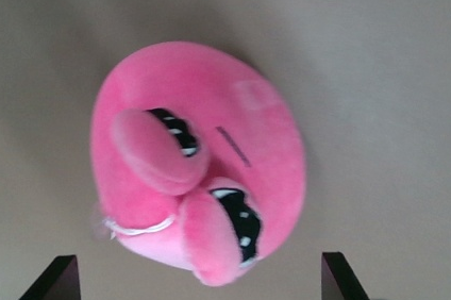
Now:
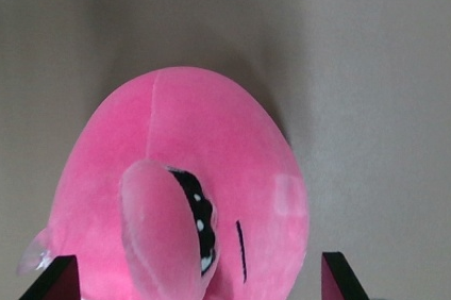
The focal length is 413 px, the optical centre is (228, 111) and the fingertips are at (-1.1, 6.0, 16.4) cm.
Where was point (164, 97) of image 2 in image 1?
[127, 74]
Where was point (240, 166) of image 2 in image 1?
[201, 89]
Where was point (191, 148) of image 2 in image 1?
[159, 95]
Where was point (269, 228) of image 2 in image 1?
[248, 121]
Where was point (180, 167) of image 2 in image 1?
[154, 108]
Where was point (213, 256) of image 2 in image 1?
[197, 148]
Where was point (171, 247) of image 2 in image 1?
[149, 143]
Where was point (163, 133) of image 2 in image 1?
[135, 96]
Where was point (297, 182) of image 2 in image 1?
[258, 83]
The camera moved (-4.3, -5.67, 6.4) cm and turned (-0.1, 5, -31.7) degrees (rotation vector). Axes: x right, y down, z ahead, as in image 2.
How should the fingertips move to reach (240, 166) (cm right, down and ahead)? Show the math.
Match in image 1: (201, 89)
Lens distortion: small
Without the rotation = (201, 89) rotated by (0.1, -5, 31.7) degrees = (182, 67)
Disparity in y = 67 - 166 = -99 px
Pixels from centre = 67 - 111 = -44 px
Depth = (focal length × move down - pixels from centre × move ahead) / disparity = (413 × (-5.67) - (-44) × 6.4) / (-99) = (-2341.71 - (-281.6)) / (-99) = -2060.11 / (-99) = 20.8 cm
Right of the camera = (x - centre x) × depth / focal length = (240 - 228) × 20.8 / 413 = 0.6 cm
Down from the camera = (y - centre y) × depth / focal length = (166 - 111) × 20.8 / 413 = 2.8 cm
Offset = (right, down, depth) - fingertips = (0.6, 2.8, 20.8) - (-1.1, 6.0, 16.4) = (1.7, -3.2, 4.4) cm
Between the fingers? no
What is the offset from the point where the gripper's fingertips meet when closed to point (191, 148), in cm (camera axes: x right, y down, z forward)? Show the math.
Match in image 1: (159, 95)
Lens distortion: small
Without the rotation = (159, 95) rotated by (0.1, -5, 31.7) degrees = (143, 50)
Disparity in y = 50 - 148 = -98 px
Pixels from centre = 50 - 111 = -61 px
Depth = (focal length × move down - pixels from centre × move ahead) / disparity = (413 × (-5.67) - (-61) × 6.4) / (-98) = (-2341.71 - (-390.4)) / (-98) = -1951.31 / (-98) = 19.9 cm
Right of the camera = (x - centre x) × depth / focal length = (191 - 228) × 19.9 / 413 = -1.8 cm
Down from the camera = (y - centre y) × depth / focal length = (148 - 111) × 19.9 / 413 = 1.8 cm
Offset = (right, down, depth) - fingertips = (-1.8, 1.8, 19.9) - (-1.1, 6.0, 16.4) = (-0.7, -4.2, 3.5) cm
Between the fingers? no
